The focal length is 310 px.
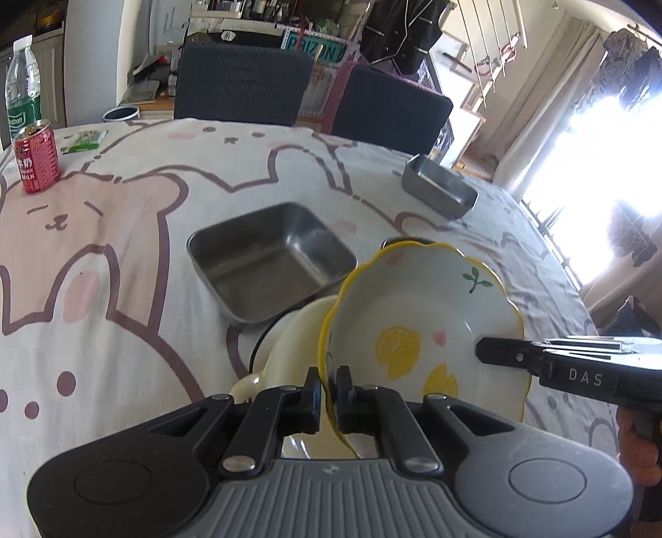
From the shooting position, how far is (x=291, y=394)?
102 millimetres

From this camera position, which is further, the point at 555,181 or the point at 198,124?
the point at 555,181

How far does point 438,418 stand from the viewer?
0.08 meters

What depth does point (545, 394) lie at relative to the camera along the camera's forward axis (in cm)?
32.7

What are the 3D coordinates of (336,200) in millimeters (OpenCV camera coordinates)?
(8, -142, 416)

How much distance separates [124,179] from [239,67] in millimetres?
581

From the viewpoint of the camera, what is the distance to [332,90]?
1.62 m

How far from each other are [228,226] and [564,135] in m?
3.11

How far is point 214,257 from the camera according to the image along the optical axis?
0.916 feet

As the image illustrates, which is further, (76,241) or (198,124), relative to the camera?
(198,124)

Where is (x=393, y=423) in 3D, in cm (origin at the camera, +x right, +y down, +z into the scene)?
(1.7, 3.3, 7.8)

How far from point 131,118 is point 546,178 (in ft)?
11.05

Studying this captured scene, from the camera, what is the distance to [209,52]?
0.57 meters

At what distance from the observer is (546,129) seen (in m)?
1.89

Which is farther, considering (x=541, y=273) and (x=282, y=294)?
(x=541, y=273)

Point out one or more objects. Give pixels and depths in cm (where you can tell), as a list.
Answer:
- rectangular steel tin (438, 190): 45.3 cm
- square steel tray (269, 257): 31.5 cm
- red can (36, 159)

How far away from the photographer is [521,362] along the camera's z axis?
16.3 cm

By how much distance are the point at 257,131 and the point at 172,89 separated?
1.76 meters
